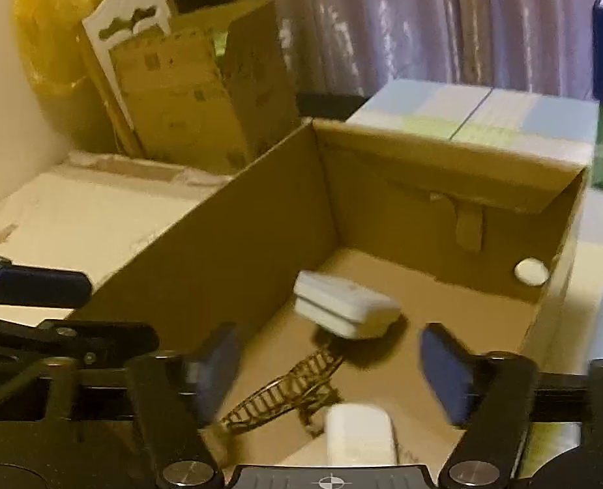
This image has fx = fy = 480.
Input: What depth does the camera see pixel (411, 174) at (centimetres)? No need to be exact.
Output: approx. 34 centimetres
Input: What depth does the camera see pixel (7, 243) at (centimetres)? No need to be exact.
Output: approx. 120 centimetres
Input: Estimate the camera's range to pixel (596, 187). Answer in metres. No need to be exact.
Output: approx. 0.42 metres
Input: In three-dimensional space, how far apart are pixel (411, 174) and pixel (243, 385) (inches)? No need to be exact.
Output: approx. 8 inches
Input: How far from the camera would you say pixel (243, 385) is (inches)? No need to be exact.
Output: approx. 14 inches
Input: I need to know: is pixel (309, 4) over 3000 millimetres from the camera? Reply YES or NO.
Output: NO
